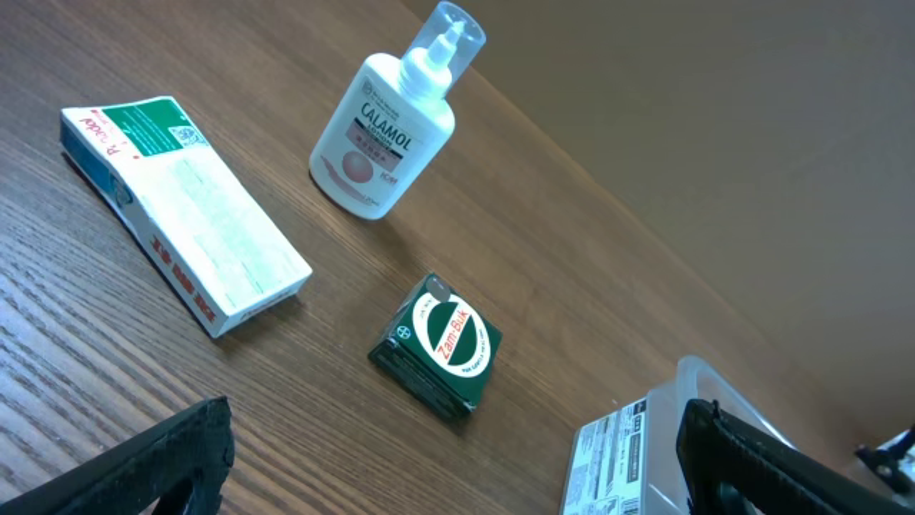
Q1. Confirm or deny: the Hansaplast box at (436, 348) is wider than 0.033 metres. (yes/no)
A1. Yes

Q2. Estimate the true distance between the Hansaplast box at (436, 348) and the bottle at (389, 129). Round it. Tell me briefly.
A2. Estimated: 0.12 metres.

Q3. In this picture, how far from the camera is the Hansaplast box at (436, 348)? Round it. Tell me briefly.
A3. The Hansaplast box at (436, 348) sits about 0.25 metres away.

